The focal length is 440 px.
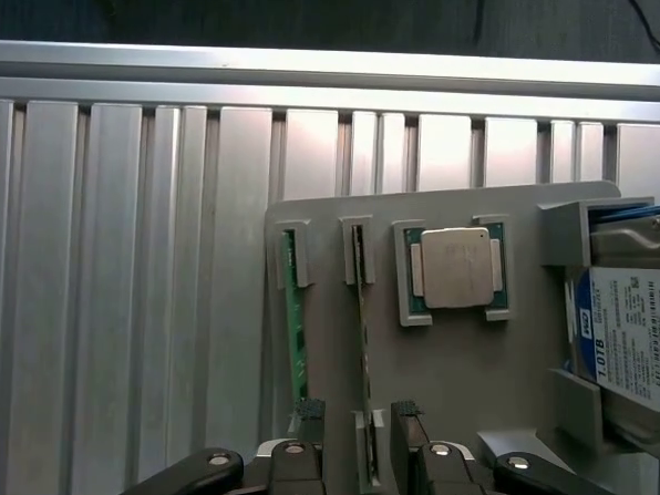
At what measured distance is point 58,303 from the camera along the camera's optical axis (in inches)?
10.37

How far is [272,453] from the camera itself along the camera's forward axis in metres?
0.098

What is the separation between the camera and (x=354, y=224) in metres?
0.231

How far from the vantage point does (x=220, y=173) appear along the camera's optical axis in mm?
265

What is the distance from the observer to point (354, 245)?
22.9 centimetres

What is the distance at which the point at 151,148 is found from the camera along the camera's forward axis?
0.886 ft

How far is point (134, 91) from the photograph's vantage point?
0.268 m

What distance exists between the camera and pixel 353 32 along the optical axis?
45.61 inches

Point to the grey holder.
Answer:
[449, 390]

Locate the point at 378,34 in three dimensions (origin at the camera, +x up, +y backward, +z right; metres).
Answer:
(0.567, -1.158, 0.129)

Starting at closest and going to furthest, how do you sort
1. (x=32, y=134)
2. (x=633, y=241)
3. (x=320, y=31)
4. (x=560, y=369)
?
1. (x=633, y=241)
2. (x=560, y=369)
3. (x=32, y=134)
4. (x=320, y=31)

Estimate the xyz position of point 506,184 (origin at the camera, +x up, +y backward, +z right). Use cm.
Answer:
(3.8, -26.0, 10.6)

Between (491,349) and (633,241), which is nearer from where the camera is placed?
(633,241)

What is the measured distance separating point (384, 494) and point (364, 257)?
0.137m

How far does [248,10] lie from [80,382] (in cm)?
115.2

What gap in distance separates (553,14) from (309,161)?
123.3 cm

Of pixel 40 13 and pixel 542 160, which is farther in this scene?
pixel 40 13

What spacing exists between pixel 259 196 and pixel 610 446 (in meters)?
0.228
